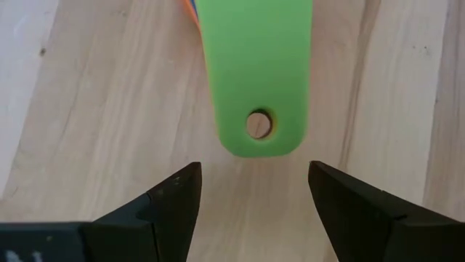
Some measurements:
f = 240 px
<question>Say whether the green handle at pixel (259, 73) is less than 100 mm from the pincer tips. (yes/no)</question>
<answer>yes</answer>
